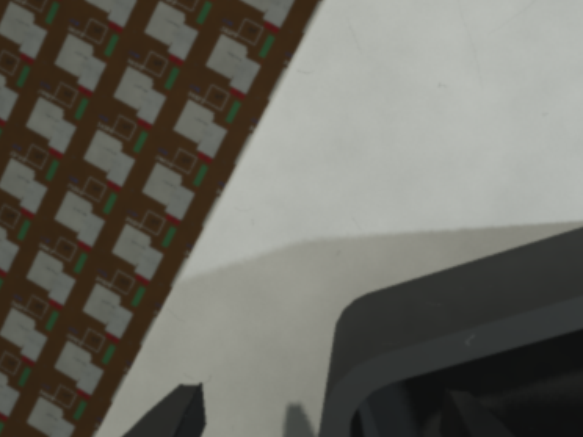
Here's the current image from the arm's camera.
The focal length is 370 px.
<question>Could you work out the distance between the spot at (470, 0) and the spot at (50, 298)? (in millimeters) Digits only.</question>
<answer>1283</answer>
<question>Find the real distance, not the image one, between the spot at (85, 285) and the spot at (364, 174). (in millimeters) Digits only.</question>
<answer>1153</answer>
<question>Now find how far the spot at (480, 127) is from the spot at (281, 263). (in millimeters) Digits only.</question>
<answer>103</answer>
